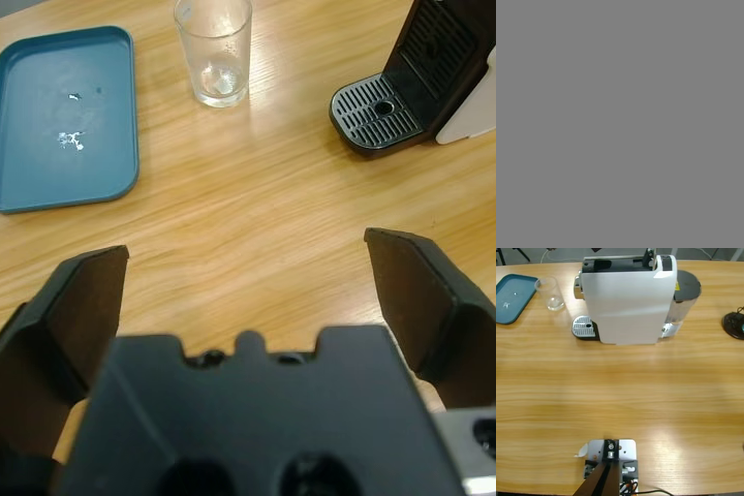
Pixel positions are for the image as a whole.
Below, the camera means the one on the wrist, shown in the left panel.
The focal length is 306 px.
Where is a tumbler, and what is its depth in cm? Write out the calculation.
Location: (212, 50)
Endpoints: (185, 53), (249, 53)
Span in pixels = 249 - 185 = 64 px
True span ≈ 6.3 cm
Depth = focal length × true span / span in pixels = 306 × 6.3 / 64 = 30.1 cm
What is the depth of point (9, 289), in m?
0.296
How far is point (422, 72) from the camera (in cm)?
27.9
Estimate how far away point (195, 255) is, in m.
0.303
